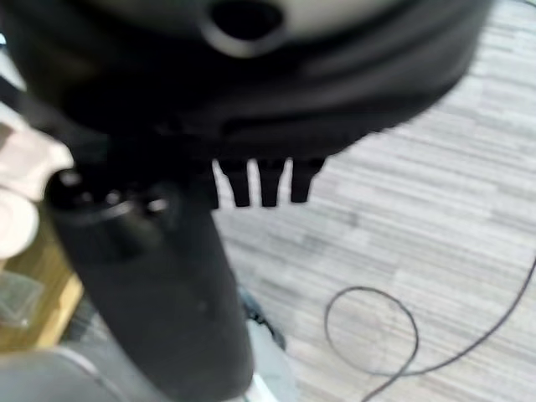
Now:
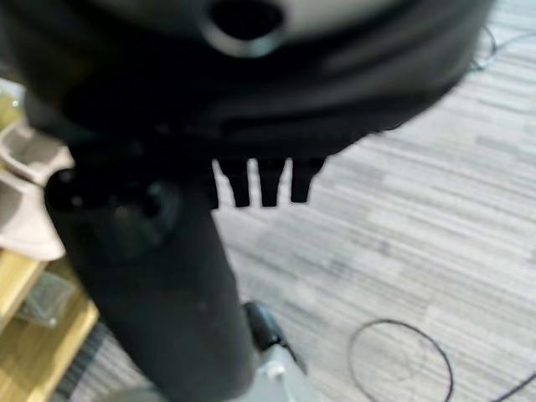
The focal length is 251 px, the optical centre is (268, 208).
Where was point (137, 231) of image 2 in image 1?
on the gripper
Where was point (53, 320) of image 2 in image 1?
[25, 320]
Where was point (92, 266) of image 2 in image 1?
on the gripper
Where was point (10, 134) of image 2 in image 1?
out of view
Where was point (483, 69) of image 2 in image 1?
hidden
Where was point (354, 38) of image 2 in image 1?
on the gripper
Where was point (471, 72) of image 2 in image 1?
hidden
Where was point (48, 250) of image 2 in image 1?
[2, 249]
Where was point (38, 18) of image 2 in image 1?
on the gripper
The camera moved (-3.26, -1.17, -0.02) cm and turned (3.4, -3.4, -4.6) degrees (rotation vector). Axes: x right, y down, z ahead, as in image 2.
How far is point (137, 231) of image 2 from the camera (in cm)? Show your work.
Same point in image 1: it moves with the camera, so can't triangulate
Estimated depth ≈ 5.5 cm
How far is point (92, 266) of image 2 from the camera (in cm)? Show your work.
Same point in image 1: it moves with the camera, so can't triangulate
Estimated depth ≈ 5.7 cm
